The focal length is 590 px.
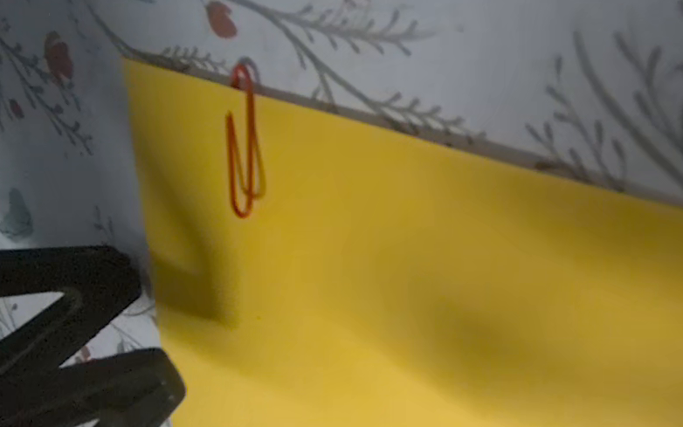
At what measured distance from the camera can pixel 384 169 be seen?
107 millimetres

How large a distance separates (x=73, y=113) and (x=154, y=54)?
0.131ft

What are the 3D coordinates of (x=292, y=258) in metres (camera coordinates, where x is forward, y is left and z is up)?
(0.131, 0.009, -0.009)

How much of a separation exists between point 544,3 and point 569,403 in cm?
6.0

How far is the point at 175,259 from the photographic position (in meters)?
0.160

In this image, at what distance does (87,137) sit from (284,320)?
2.77 inches

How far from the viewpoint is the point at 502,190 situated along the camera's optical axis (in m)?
0.091

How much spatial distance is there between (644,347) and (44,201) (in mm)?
173

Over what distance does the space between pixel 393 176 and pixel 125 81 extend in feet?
0.249

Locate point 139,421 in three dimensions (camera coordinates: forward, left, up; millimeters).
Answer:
(147, 43, -45)

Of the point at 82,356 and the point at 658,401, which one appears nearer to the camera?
the point at 658,401

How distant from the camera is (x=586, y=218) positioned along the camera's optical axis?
0.082m

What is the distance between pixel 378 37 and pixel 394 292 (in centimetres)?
4.3

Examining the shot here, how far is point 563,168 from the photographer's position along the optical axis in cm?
8.3

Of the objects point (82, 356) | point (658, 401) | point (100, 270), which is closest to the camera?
point (658, 401)

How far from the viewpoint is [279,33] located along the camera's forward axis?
116 millimetres

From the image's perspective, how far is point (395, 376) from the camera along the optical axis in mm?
119

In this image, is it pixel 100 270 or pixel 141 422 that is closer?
pixel 141 422

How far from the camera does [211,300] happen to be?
0.155 m

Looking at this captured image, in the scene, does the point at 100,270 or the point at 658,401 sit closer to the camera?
the point at 658,401

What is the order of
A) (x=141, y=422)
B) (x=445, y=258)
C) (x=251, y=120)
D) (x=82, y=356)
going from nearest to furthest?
(x=445, y=258) → (x=251, y=120) → (x=141, y=422) → (x=82, y=356)

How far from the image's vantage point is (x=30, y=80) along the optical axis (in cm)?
18.1

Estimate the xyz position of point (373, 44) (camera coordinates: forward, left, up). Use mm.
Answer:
(102, -6, 26)
